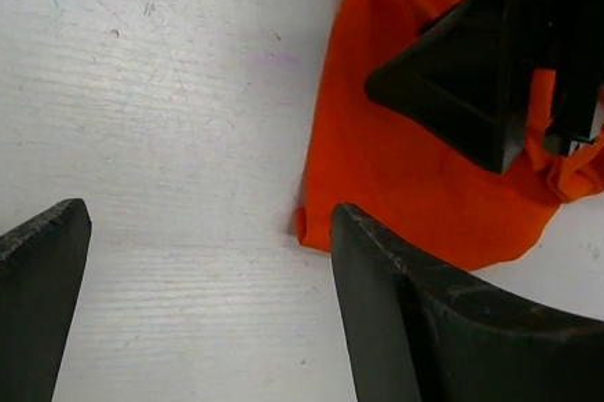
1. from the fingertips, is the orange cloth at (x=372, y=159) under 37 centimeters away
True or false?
true
